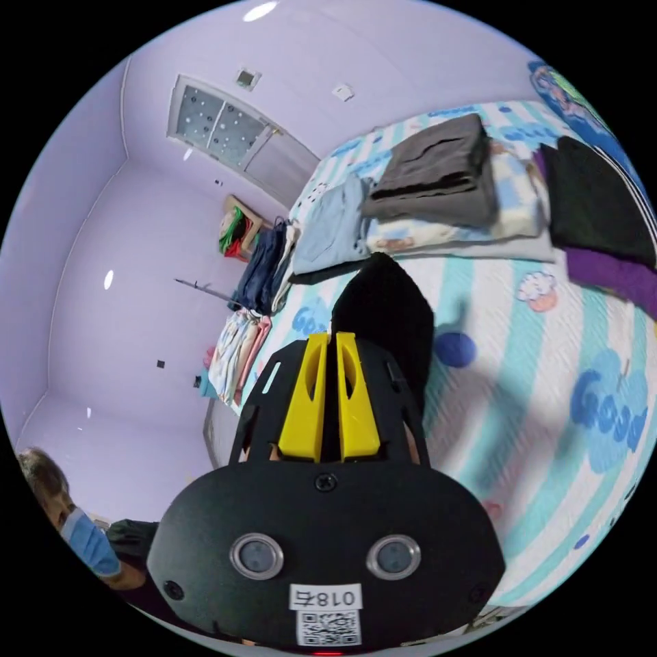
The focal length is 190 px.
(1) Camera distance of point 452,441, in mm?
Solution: Somewhere near 207 millimetres.
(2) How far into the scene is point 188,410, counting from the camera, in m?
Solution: That's 1.913 metres.
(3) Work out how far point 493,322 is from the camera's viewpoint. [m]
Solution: 0.216 metres, roughly.
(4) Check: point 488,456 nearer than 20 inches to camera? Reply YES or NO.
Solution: YES
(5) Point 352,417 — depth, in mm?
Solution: The camera is 70 millimetres from point 352,417.
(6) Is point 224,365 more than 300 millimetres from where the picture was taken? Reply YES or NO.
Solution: YES
